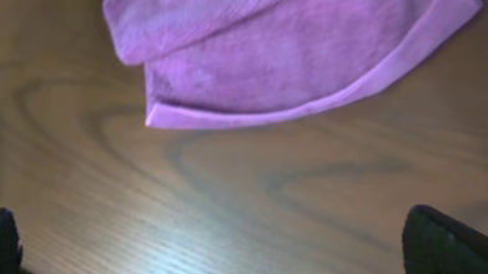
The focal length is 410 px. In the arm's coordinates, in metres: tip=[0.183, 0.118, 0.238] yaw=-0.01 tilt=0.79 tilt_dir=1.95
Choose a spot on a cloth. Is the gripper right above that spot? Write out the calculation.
Cloth: pixel (287, 10)
Going straight down, the gripper lands at: (319, 220)
Gap right in the picture ≈ -0.015 m
Gap up in the picture ≈ 0.184 m
Picture right, in the arm's axes = (cos(yaw), sin(yaw)) = (cos(-0.01), sin(-0.01)) = (1.000, -0.010)
Picture up, in the arm's axes = (-sin(yaw), cos(yaw)) = (0.010, 1.000)
Move = gap right × picture right + gap up × picture up = -0.015 × (1.000, -0.010) + 0.184 × (0.010, 1.000) = (-0.013, 0.184) m
New position = tip + move = (0.183, 0.118) + (-0.013, 0.184) = (0.170, 0.302) m
Distance to move = √((-0.013)² + 0.184²) = 0.184 m
Lined up (within 0.02 m)? 0.184 ≥ 0.02, so no
